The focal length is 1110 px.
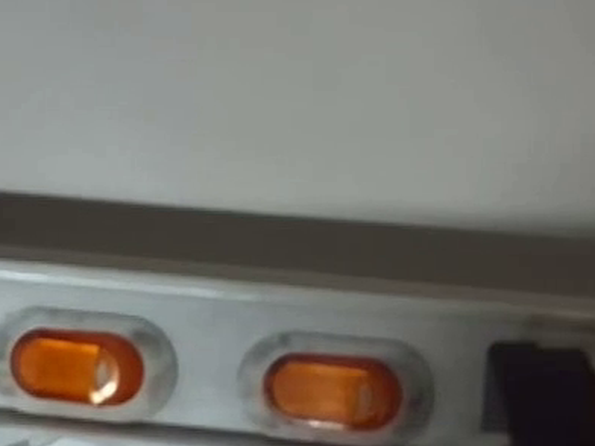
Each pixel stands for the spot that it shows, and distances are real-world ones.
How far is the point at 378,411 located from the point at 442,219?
5.6cm

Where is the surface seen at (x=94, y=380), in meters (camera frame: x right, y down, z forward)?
(-0.031, 0.024, 0.172)

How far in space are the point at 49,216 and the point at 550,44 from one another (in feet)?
0.335

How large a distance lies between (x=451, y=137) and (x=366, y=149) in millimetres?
16

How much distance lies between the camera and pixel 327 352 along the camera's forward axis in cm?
16.8

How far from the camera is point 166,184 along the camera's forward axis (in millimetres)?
219

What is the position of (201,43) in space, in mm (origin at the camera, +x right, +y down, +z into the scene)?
(-18, -34, 218)

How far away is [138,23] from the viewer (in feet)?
0.719

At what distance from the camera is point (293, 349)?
6.64 inches

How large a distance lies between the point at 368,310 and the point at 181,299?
29mm

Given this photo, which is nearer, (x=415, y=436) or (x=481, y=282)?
(x=415, y=436)

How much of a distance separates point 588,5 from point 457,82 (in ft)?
0.091

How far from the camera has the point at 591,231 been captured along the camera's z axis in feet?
0.689

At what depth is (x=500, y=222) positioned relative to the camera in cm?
21.2

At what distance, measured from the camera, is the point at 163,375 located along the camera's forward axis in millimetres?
172

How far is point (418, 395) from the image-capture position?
16.7 cm

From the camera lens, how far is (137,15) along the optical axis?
0.719ft

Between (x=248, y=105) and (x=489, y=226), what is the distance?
52 mm

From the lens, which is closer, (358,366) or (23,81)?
(358,366)

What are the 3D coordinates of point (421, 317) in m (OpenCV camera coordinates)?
(0.019, 0.014, 0.166)

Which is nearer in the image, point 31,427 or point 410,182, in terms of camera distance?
point 31,427
